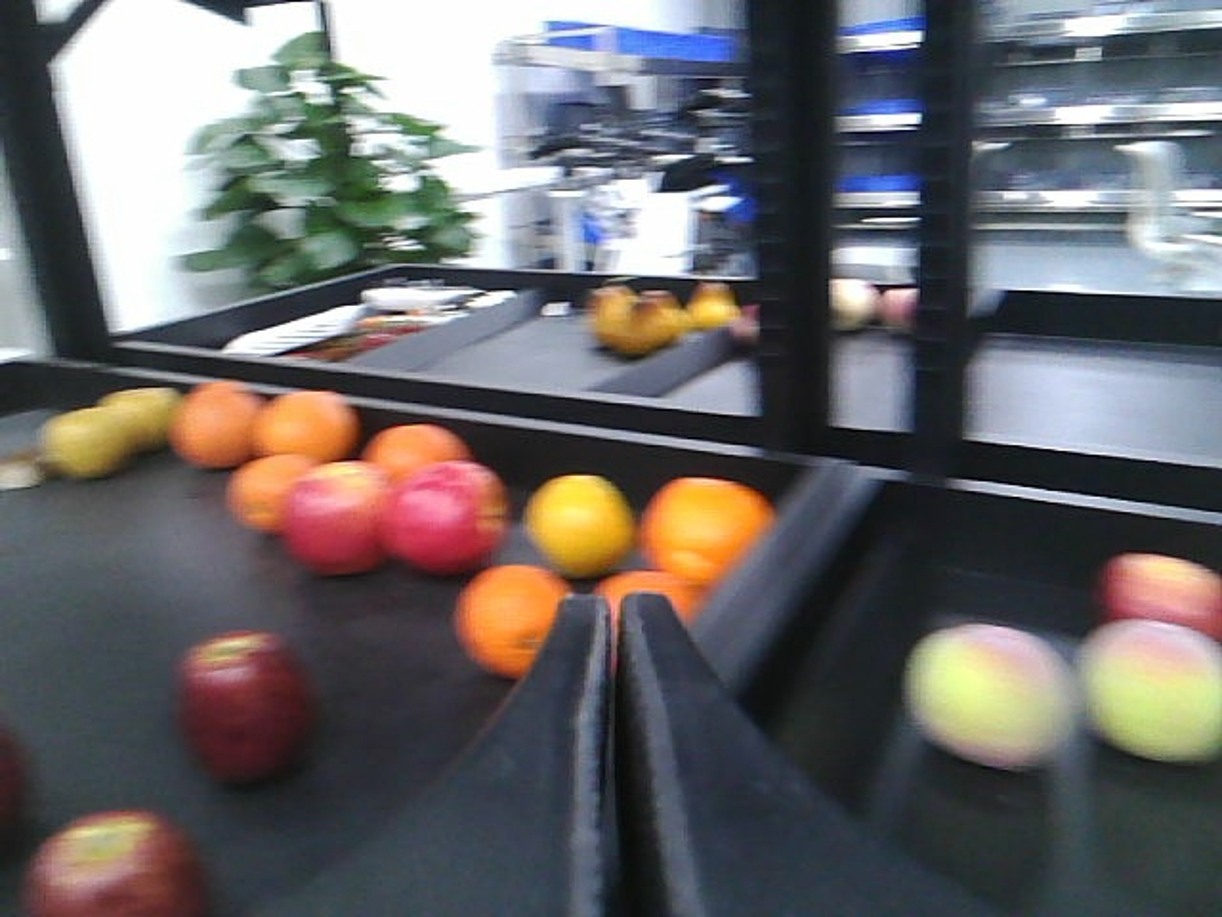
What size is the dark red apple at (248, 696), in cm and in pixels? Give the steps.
Actual size ≈ 8.2 cm
Edges: (248, 631), (248, 782)
Apparent size = 782 - 631 = 151 px
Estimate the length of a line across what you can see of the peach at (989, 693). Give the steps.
Actual size ≈ 7.7 cm
Edges: (978, 762), (1001, 625)
Apparent size = √((1001 - 978)² + (762 - 625)²) = 139 px
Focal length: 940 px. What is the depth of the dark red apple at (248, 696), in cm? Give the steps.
Depth = focal length · actual size / apparent size = 940 · 8.2 / 151 = 51.0 cm
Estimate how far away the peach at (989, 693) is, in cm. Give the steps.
Depth = focal length · actual size / apparent size = 940 · 7.7 / 139 = 52.1 cm
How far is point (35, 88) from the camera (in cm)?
122.6
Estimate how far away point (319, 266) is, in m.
2.582
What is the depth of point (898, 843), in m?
0.487
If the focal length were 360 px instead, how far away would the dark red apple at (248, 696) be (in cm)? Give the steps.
Depth = focal length · actual size / apparent size = 360 · 8.2 / 151 = 19.5 cm
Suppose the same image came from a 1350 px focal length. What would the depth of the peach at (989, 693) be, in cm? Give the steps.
Depth = focal length · actual size / apparent size = 1350 · 7.7 / 139 = 74.8 cm
